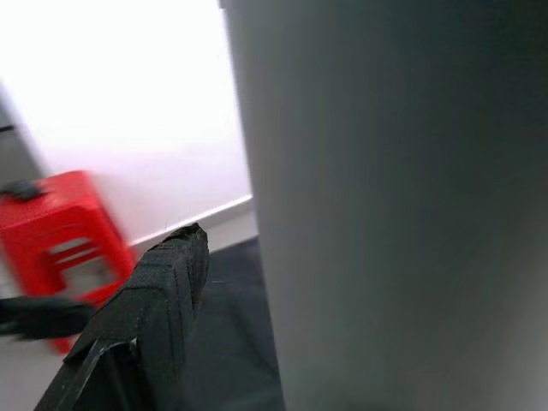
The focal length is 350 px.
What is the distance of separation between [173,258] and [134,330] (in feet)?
0.074

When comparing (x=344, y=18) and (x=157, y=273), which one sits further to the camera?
(x=157, y=273)

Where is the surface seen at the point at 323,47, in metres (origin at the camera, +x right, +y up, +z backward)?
(0.004, 0.015, -0.034)

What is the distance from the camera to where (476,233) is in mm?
36

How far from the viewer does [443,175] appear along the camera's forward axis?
0.034m

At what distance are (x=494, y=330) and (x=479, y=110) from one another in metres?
0.028

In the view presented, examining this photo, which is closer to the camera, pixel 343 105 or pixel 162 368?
pixel 343 105

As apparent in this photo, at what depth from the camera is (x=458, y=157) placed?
3.3 cm

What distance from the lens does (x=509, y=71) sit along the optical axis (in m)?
0.030

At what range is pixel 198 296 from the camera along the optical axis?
0.286 feet

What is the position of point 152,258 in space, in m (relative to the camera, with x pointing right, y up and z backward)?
(-0.029, -0.014, -0.081)

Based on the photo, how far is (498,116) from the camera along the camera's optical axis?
3.2cm

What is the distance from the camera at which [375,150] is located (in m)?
0.035

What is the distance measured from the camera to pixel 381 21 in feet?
0.101

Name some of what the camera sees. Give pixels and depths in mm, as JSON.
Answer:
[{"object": "leg", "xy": [395, 205], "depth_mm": 36}]
